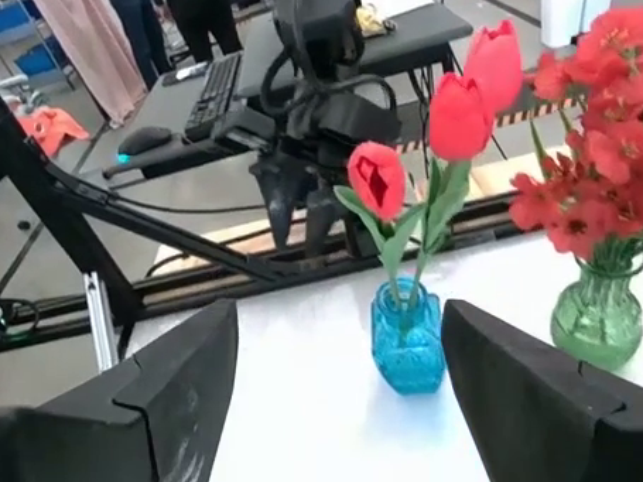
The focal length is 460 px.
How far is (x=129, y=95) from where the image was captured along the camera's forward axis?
4.304 m

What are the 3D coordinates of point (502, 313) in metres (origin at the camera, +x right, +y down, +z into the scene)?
(0.206, 0.082, 0.531)

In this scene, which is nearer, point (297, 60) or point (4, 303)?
point (297, 60)

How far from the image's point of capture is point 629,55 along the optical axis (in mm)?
265

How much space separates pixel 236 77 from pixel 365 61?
0.371 meters

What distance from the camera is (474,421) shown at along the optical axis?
0.091 metres

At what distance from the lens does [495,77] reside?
0.792 ft

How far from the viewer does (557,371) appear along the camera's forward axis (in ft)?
0.235

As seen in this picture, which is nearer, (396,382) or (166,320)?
(396,382)

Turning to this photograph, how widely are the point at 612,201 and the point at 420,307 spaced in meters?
0.186

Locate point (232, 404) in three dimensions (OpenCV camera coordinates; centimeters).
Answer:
(-10.2, 18.8, 51.7)

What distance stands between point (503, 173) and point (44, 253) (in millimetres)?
2636

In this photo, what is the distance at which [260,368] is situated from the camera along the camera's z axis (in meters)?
0.549

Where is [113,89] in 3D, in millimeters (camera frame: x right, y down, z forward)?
(-1945, -1414, 4163)

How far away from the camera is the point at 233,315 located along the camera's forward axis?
0.097 m

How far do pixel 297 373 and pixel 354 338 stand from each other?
0.260ft

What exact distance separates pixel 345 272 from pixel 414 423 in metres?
0.234

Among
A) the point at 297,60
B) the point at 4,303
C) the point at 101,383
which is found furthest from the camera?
the point at 4,303

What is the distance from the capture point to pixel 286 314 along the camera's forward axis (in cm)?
60.7

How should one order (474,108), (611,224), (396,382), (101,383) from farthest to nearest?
(396,382), (611,224), (474,108), (101,383)

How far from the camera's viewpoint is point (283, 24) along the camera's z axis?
362mm

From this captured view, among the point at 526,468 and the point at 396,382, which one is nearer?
the point at 526,468

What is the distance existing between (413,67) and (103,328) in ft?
2.362
